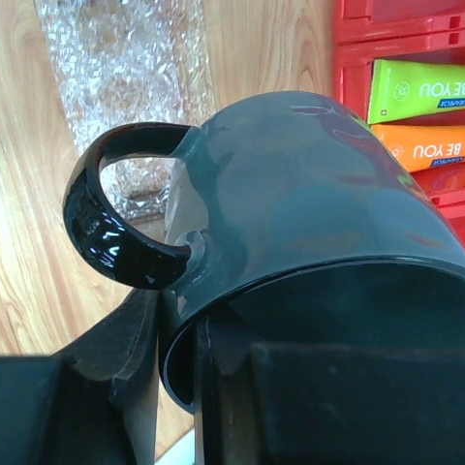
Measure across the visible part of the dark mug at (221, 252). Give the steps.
Real size ≈ 8.1 cm
Edge pixels: (102, 274), (438, 214)
Size in the image = √((438 − 102)² + (274 − 214)²) = 341 px
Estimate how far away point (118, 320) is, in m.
0.10
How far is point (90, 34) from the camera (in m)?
0.32
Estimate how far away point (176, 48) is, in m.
0.33
